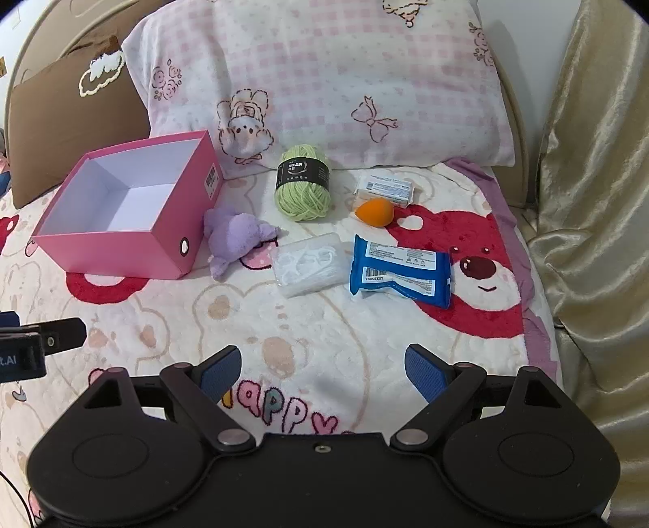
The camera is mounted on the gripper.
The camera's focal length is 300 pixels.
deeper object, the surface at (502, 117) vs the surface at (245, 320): the surface at (502, 117)
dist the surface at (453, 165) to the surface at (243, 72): 38.5 centimetres
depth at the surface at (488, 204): 41.3 centimetres
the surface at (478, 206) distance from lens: 42.1 centimetres
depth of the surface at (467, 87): 37.4 centimetres
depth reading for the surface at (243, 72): 39.8 centimetres
